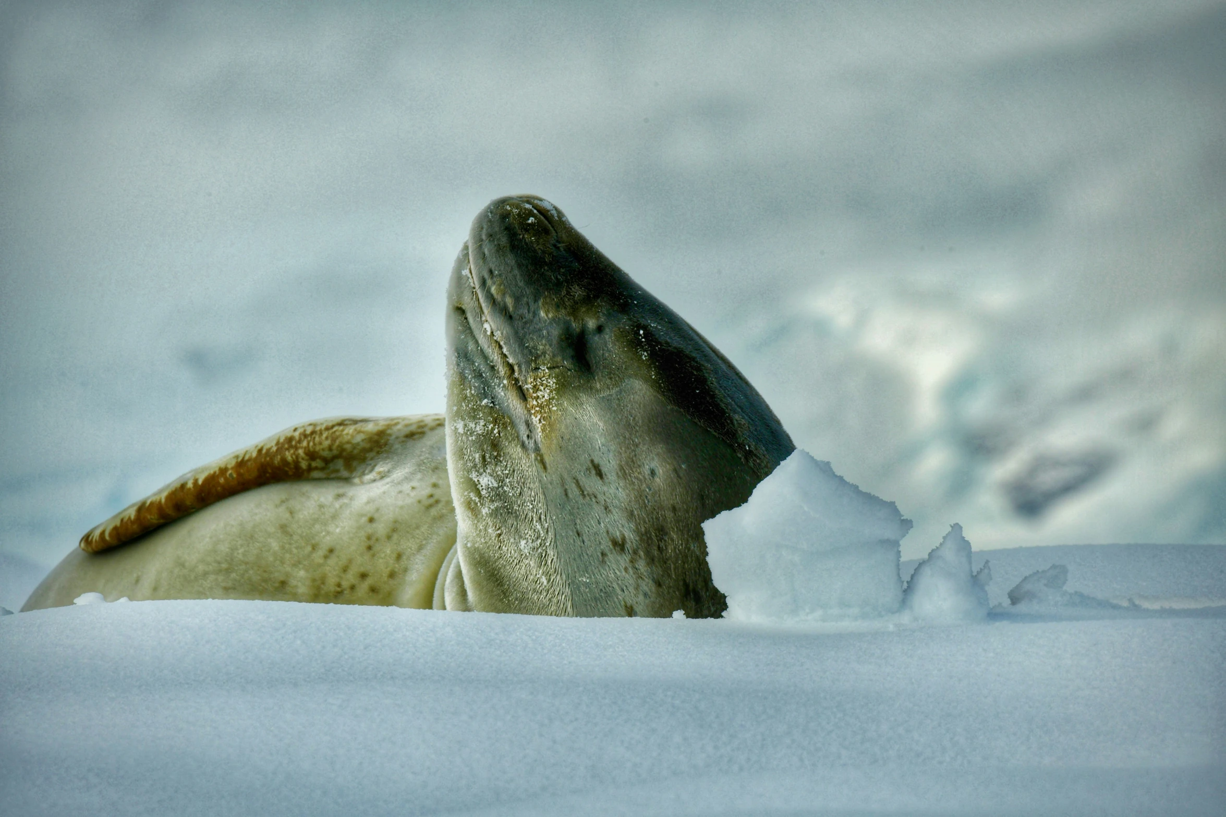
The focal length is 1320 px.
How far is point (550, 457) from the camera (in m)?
1.719
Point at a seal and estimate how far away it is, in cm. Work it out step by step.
Pixel: (508, 447)
Endpoints: (29, 600), (747, 386)
Size in pixels = √((747 − 29)² + (600 − 386)²) = 749 px
Real size ≈ 100.0 cm
Distance from the camera = focal length × real size / size in pixels = 1320 × 100.0 / 749 = 176.2 cm
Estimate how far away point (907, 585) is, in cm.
134.5
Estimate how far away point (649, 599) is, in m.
1.689
